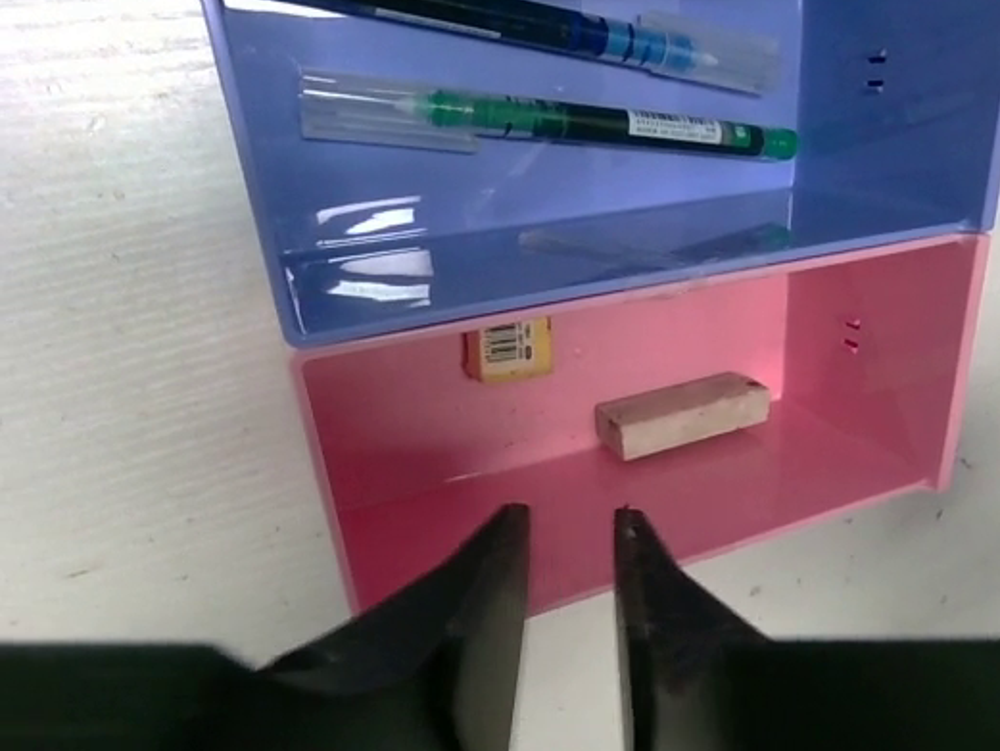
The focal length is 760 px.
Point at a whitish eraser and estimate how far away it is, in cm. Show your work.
Pixel: (682, 413)
Edges: (600, 436), (768, 390)
Apparent size = sqrt((768 - 600)**2 + (436 - 390)**2) = 174 px
Real size ~ 5.7 cm
Depth = focal length * real size / apparent size = 760 * 5.7 / 174 = 24.9 cm
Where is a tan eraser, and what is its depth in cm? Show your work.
Pixel: (507, 348)
Edges: (465, 356), (549, 346)
Apparent size = sqrt((549 - 465)**2 + (356 - 346)**2) = 85 px
Real size ~ 2.4 cm
Depth = focal length * real size / apparent size = 760 * 2.4 / 85 = 21.5 cm
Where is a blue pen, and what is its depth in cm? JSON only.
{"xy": [536, 20], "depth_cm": 18.4}
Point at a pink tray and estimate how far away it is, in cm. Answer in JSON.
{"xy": [881, 375], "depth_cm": 22.7}
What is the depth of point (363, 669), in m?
0.071
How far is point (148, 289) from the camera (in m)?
0.182
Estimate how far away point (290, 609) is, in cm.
23.0
